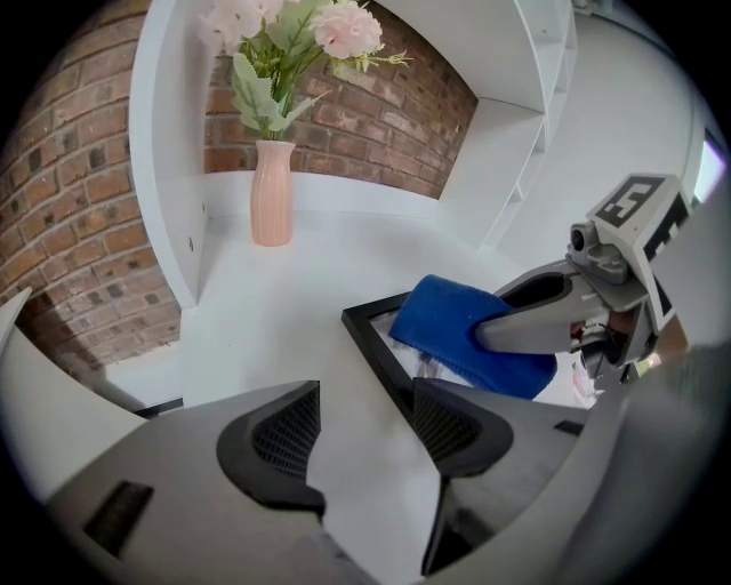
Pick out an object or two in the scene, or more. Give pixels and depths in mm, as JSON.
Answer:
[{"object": "cloth", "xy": [468, 338], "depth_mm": 125}]

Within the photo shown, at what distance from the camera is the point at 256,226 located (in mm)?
192

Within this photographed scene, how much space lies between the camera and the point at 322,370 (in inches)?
4.56

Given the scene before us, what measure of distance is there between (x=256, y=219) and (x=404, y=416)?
0.835 feet

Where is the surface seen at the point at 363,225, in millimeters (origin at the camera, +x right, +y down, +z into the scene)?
(-3, -141, 350)

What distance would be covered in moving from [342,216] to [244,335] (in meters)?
0.322

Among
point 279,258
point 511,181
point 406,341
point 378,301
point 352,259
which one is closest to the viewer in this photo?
point 406,341

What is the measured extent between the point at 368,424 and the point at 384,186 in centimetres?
49.2

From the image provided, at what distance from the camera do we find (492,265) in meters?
0.423

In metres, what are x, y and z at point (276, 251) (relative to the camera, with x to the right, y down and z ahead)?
(-0.114, -0.052, 0.207)

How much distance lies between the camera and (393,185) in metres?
0.523

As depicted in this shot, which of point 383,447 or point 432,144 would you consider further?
point 432,144

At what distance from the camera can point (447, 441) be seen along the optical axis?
0.053 metres

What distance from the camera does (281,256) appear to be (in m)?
0.202

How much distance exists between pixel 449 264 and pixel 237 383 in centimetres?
35.9

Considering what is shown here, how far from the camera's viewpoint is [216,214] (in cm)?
23.8

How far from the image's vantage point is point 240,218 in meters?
0.252

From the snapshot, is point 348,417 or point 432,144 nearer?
point 348,417
